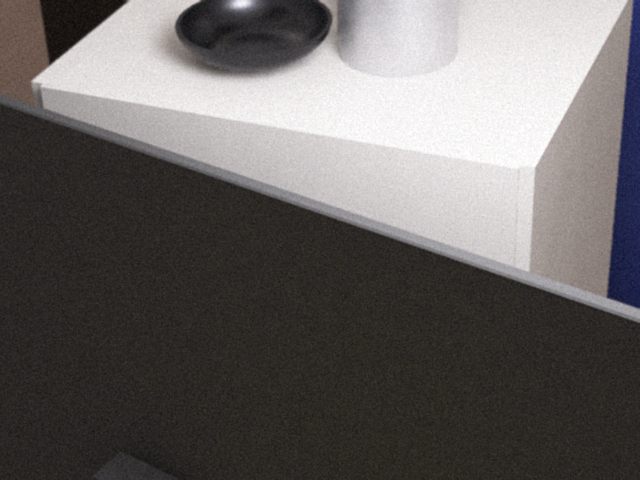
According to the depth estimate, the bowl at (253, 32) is ninety-seven centimetres from the camera.
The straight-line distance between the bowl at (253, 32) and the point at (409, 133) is seventeen centimetres.
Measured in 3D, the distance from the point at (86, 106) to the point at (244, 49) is eleven centimetres.
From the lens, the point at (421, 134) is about eighty-six centimetres away.
